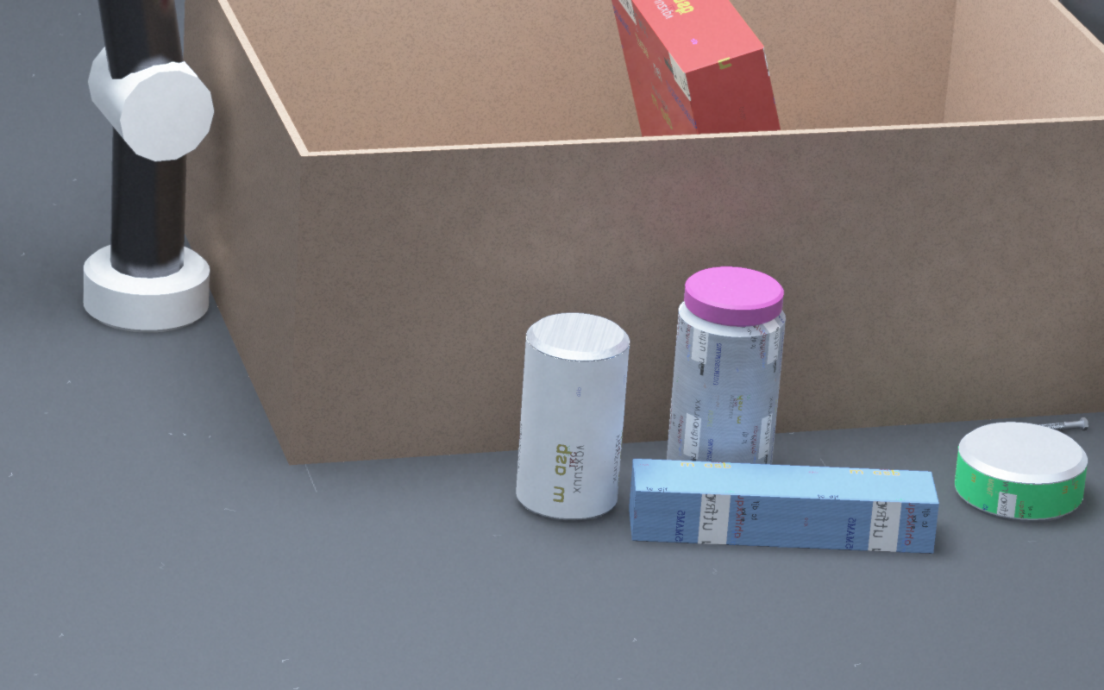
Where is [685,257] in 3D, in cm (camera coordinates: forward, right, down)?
(273.3, 8.8, -5.8)

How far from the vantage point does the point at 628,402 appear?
276.9 cm

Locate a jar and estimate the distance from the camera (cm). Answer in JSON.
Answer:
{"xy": [727, 367], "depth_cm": 266.4}

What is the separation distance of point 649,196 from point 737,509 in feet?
0.713

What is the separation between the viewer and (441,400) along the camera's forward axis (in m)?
2.732

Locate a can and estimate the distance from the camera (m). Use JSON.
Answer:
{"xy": [572, 417], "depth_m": 2.637}

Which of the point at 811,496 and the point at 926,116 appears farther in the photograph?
the point at 926,116

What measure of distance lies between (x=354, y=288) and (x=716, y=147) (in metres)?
0.254

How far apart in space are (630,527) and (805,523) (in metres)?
0.113

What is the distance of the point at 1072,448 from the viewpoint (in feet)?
8.984

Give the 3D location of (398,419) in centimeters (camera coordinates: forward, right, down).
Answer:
(273.0, -10.1, 4.9)

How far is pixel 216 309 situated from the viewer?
293.5 centimetres

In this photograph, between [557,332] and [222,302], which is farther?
[222,302]

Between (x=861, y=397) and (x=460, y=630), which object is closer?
(x=460, y=630)

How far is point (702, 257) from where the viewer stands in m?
2.737

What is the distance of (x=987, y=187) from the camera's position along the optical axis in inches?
109.08

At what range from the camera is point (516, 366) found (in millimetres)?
2736

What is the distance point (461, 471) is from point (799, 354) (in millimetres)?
246

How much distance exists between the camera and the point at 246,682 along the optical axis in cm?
246.3
